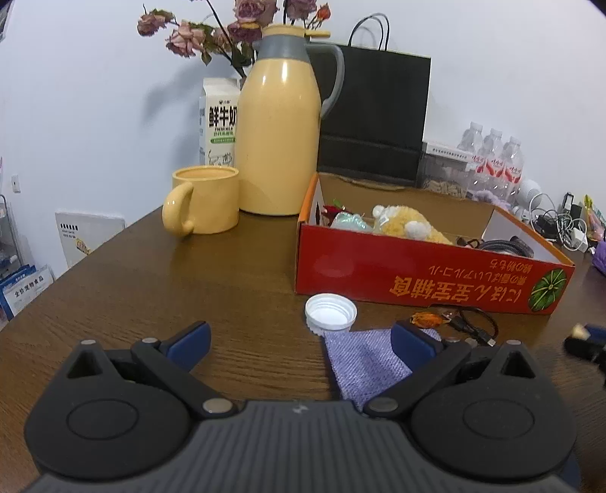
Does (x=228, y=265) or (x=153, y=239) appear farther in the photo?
(x=153, y=239)

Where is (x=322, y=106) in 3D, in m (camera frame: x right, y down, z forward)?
(0.032, -0.221, 0.386)

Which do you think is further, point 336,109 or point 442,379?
point 336,109

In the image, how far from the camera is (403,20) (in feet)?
1.50

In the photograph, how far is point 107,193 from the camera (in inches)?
29.54

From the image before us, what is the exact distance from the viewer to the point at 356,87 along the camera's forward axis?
0.47 metres

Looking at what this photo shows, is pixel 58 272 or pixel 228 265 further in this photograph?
pixel 58 272

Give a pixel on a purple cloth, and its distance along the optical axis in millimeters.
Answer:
[364, 360], 175 millimeters

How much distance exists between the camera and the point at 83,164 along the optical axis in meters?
0.71

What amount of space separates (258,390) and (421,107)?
21.02 inches

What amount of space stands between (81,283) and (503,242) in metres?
0.49

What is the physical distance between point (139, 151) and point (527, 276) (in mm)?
892

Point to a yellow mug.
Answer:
(203, 205)

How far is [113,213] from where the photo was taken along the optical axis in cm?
78.1

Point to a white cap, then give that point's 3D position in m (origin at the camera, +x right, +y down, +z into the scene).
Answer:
(330, 312), at (0.023, 0.045, 0.214)

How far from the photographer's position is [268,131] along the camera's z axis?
0.38 metres

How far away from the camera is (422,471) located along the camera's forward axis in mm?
37

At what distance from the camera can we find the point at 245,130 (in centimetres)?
39.0

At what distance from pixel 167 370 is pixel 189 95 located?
730 millimetres

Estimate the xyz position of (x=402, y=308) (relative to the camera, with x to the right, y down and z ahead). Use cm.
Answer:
(9.5, 5.1, 24.9)
